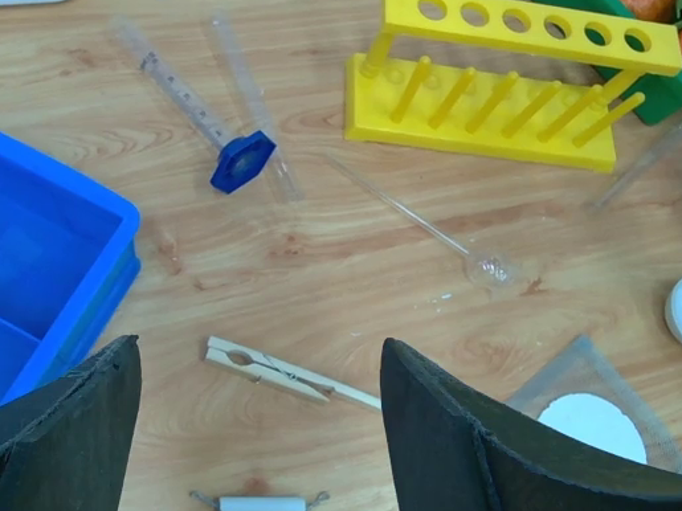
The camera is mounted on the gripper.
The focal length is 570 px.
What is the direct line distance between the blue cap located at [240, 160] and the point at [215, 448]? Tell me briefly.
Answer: roughly 199 mm
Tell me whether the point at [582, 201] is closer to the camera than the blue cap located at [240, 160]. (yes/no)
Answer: no
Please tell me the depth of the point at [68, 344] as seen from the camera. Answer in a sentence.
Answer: The camera is 294 mm from the point at [68, 344].
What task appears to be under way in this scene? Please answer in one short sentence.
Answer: A gripper appears to be picking up or sorting laboratory equipment on a table.
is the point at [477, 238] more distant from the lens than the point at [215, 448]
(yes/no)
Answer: yes
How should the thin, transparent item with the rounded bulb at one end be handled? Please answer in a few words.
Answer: Gently, with a light grip.
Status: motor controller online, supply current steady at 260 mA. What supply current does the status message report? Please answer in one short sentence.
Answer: The reported supply current is 260 mA.
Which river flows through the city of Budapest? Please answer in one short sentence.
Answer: The Danube flows through Budapest.
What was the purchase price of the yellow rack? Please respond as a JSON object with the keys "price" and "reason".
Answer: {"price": null, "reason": "The price cannot be determined from the photo."}
